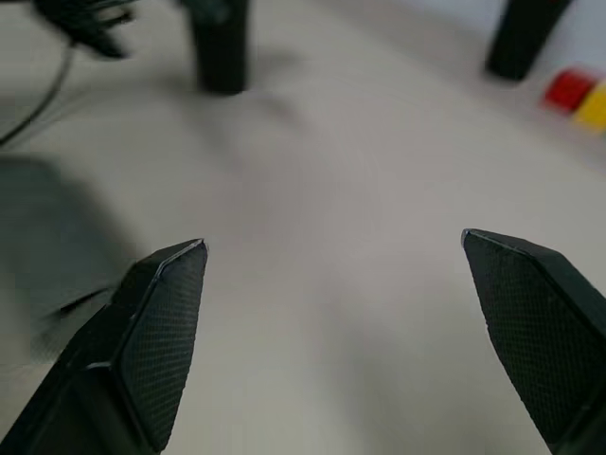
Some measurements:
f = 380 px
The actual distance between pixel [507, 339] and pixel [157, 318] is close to 7 cm.
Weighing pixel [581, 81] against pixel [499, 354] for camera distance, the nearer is pixel [499, 354].
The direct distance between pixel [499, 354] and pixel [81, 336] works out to 9 cm.
